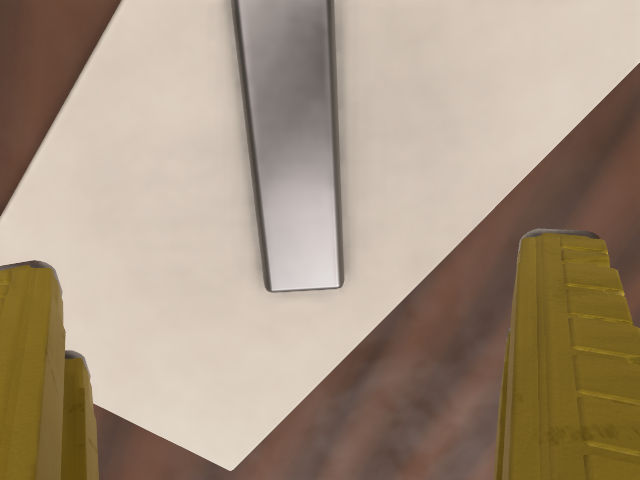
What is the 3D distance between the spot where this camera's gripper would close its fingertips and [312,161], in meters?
0.07

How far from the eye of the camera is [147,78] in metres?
0.18

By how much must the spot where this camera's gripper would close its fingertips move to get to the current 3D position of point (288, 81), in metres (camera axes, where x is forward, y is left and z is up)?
(0.032, 0.003, 0.076)

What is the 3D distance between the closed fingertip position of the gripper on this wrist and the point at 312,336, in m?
0.10

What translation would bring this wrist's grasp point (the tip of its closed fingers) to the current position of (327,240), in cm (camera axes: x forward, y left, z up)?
(6.0, -1.1, 2.0)

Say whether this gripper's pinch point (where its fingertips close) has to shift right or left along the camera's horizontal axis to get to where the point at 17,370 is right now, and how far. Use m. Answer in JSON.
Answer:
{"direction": "left", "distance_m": 0.049}

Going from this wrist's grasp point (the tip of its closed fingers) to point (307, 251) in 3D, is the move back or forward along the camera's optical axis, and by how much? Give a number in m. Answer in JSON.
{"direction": "forward", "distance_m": 0.062}

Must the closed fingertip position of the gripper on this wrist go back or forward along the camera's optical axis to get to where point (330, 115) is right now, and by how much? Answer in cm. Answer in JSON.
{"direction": "forward", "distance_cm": 3.8}

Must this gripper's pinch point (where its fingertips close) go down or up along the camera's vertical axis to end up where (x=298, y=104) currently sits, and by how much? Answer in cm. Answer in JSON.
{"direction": "up", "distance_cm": 6.9}

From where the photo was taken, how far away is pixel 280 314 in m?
0.23

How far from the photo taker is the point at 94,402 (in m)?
0.25

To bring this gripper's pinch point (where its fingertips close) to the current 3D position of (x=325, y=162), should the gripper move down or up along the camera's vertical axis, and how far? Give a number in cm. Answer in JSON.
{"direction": "up", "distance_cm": 4.9}

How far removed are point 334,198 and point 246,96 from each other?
0.05 m

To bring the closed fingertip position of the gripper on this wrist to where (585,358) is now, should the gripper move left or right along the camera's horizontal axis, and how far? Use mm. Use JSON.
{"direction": "right", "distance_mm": 53}

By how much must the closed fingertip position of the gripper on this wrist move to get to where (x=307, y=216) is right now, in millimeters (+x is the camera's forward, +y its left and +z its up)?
(55, -3, 29)

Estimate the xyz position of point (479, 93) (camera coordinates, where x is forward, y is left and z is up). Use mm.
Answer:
(189, -60, 55)

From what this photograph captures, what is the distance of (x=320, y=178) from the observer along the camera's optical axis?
19.4cm

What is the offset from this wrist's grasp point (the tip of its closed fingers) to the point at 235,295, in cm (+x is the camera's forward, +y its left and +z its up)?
(8.0, 3.0, -0.5)

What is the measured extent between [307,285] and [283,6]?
0.11m

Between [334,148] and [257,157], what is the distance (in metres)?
0.03
